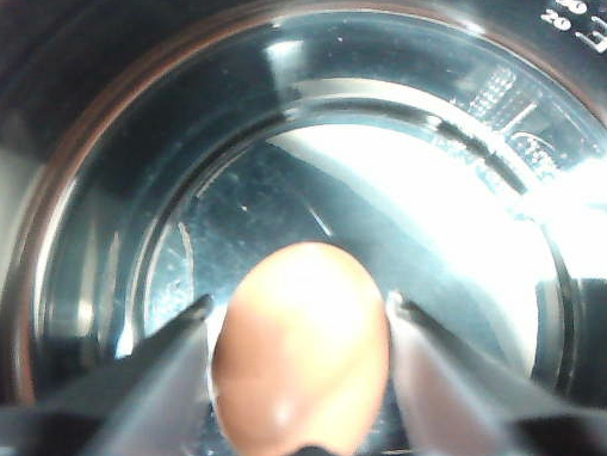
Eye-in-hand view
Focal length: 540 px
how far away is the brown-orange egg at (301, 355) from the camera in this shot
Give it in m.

0.109

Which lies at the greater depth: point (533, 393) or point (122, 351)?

point (122, 351)

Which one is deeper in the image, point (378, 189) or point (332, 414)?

point (378, 189)

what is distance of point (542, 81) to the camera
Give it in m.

0.158

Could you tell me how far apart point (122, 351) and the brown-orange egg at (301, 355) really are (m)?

0.088

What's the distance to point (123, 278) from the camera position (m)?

0.177

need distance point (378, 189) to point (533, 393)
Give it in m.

0.104

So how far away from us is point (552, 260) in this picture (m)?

0.177

